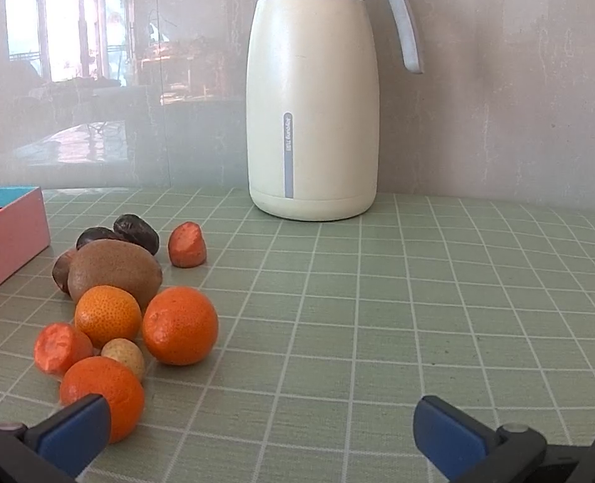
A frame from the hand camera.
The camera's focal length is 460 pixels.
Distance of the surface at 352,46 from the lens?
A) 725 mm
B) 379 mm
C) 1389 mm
B
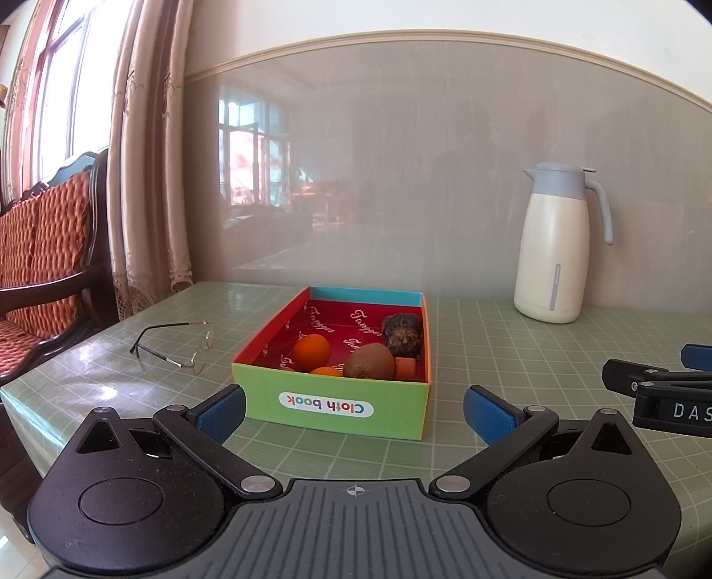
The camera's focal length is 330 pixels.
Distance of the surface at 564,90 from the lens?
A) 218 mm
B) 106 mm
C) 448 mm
C
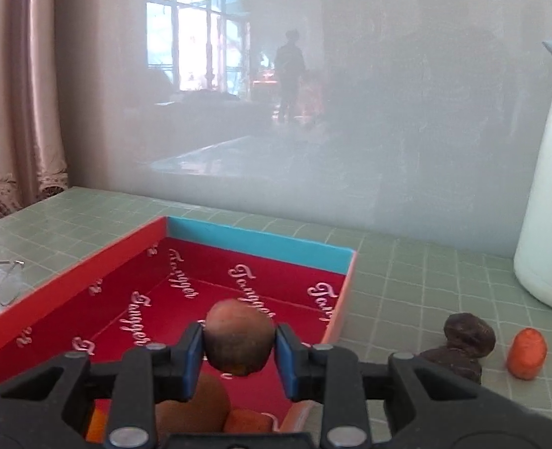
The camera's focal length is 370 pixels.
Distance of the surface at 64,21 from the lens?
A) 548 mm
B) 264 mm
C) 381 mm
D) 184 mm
A
